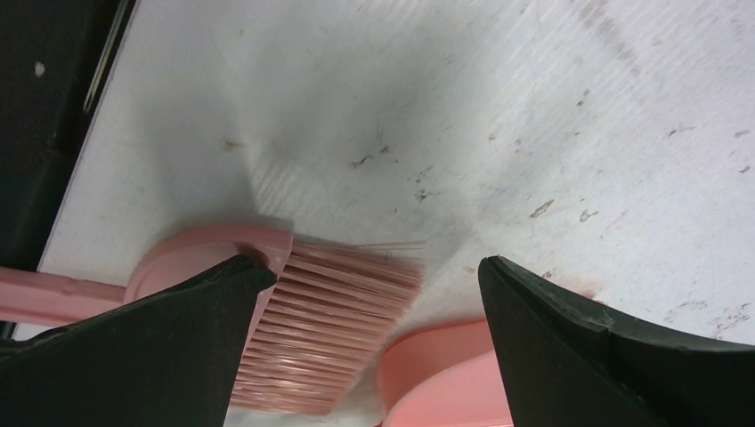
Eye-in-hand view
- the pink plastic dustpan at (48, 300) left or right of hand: left
